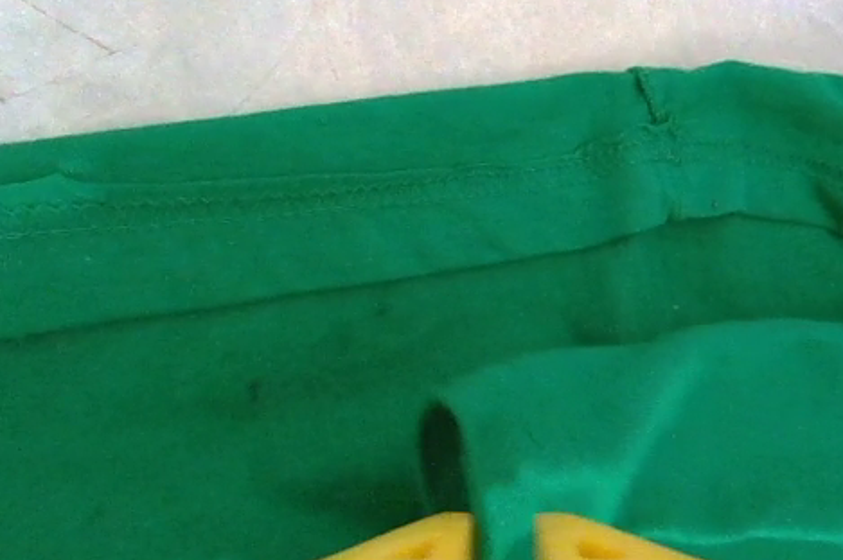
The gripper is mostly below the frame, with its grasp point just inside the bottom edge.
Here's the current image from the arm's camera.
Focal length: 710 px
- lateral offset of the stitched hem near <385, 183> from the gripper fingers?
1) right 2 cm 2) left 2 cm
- 2
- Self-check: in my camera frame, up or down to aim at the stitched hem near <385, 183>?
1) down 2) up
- 2
